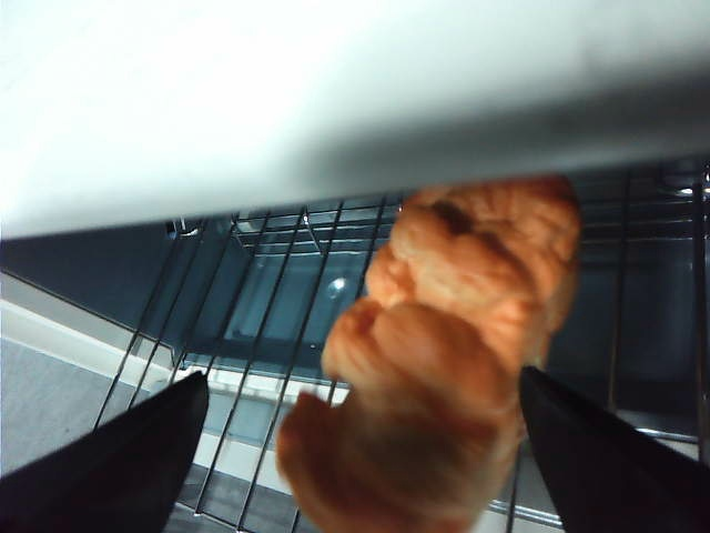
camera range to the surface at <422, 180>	6cm
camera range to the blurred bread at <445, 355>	12cm
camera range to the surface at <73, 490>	7cm
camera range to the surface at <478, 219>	13cm
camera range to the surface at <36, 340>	24cm
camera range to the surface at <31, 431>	41cm
